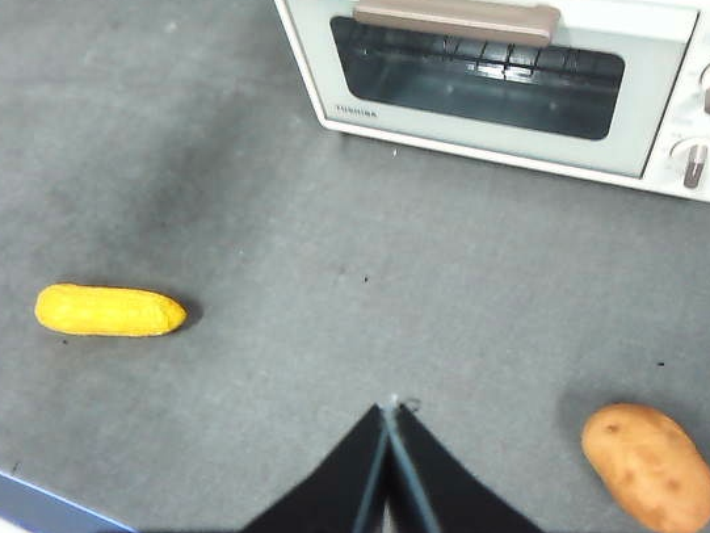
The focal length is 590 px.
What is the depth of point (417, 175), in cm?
56.5
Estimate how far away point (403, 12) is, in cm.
38.9
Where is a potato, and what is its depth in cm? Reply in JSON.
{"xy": [648, 466], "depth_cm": 37.4}
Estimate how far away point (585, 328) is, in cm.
47.7
